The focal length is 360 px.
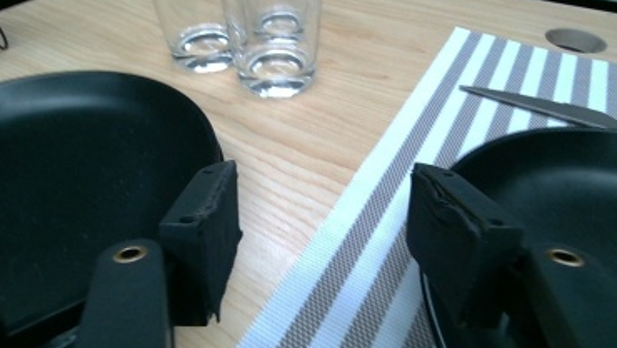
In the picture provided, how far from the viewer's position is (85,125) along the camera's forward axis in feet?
0.724

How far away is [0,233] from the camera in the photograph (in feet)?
0.551

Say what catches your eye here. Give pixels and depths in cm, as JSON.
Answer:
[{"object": "knife", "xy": [542, 104], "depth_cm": 27.1}, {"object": "striped placemat", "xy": [359, 253], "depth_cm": 18.5}]

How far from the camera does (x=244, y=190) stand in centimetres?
21.4

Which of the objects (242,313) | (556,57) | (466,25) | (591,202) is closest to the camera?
(242,313)

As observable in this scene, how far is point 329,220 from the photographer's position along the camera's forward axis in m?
0.199

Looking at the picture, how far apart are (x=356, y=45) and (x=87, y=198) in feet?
0.841

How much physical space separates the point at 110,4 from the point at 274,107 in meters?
0.284

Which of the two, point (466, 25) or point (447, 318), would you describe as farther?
point (466, 25)

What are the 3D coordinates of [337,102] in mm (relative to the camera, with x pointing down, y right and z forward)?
(-54, 22, 275)

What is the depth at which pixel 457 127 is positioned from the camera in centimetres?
25.5

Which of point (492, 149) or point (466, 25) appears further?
point (466, 25)

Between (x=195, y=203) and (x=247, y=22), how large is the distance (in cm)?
19.0

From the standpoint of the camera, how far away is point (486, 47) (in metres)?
0.333

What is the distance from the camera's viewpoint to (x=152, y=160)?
20.1cm

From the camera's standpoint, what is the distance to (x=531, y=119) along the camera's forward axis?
26.1 cm

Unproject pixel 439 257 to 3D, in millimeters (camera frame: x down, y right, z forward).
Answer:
(20, 32, 88)

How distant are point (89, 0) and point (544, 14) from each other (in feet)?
1.654
